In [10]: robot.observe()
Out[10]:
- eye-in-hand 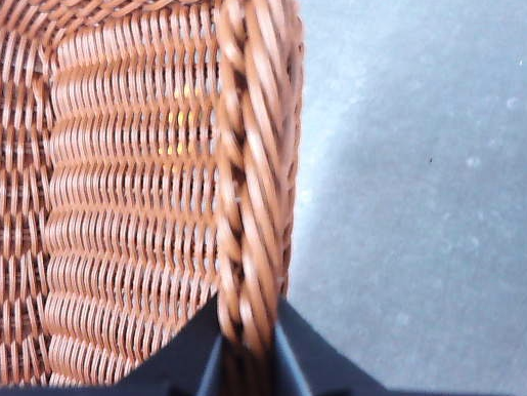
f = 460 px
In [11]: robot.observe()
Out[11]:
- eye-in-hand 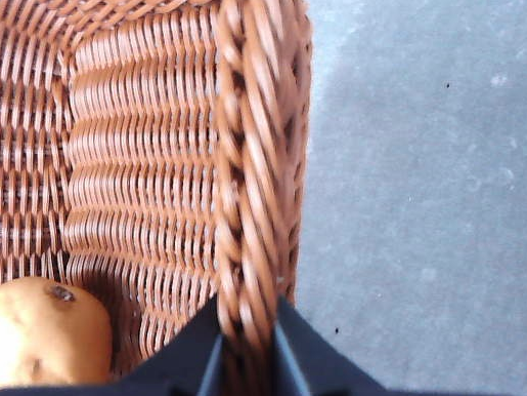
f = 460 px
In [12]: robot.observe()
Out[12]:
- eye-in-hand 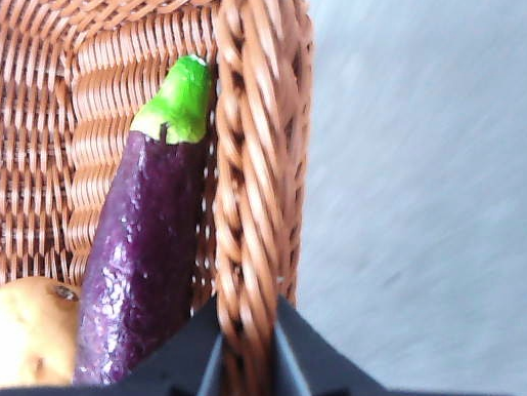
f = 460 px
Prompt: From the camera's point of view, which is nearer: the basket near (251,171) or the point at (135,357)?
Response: The basket near (251,171)

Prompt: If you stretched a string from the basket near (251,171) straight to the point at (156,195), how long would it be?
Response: 2.6 inches

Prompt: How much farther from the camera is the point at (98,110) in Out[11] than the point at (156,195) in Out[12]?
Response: 2.5 inches

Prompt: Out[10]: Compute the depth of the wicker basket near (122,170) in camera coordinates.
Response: 8.3 inches

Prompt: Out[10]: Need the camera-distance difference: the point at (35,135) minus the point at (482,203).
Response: -8.6 inches

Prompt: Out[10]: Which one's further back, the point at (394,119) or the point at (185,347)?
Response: The point at (394,119)

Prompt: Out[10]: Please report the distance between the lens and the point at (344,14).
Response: 25.1 inches

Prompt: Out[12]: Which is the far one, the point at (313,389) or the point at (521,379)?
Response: The point at (521,379)

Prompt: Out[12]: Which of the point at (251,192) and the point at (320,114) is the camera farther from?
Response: The point at (320,114)

